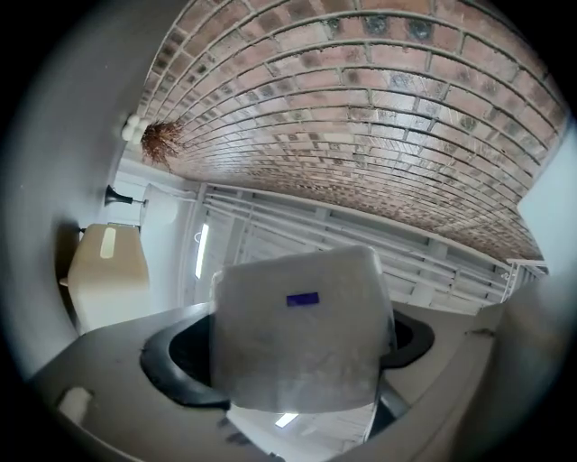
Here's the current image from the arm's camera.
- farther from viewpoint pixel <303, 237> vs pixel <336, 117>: pixel <303, 237>
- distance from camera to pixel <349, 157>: 536 millimetres
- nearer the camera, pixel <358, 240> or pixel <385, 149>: pixel <385, 149>
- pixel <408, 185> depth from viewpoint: 533 millimetres
